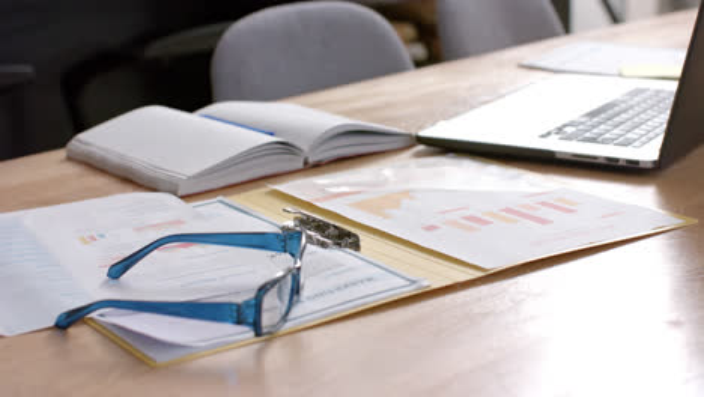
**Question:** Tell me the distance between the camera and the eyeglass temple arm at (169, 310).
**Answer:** The depth is 84.0 centimetres.

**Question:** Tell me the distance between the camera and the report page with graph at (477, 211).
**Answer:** The depth is 102.9 centimetres.

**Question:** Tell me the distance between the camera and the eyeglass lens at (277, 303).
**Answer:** The depth is 85.8 centimetres.

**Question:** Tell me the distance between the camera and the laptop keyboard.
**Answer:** The depth is 123.0 centimetres.

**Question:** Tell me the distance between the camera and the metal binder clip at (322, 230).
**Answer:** The depth is 99.9 centimetres.

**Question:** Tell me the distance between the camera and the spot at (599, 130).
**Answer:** The depth is 120.7 centimetres.

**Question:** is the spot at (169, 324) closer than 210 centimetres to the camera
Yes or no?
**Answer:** Yes

